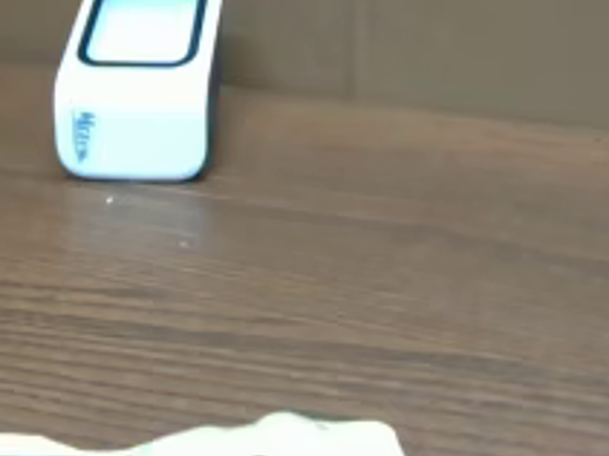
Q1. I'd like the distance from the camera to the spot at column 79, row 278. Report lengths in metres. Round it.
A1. 0.46 m.

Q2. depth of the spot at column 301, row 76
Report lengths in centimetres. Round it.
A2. 66 cm.

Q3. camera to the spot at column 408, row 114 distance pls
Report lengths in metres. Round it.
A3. 0.63 m.

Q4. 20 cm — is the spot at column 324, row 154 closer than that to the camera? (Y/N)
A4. N.

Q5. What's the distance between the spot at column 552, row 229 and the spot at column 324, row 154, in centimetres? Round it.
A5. 15 cm.

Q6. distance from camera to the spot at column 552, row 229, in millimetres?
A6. 501 mm.

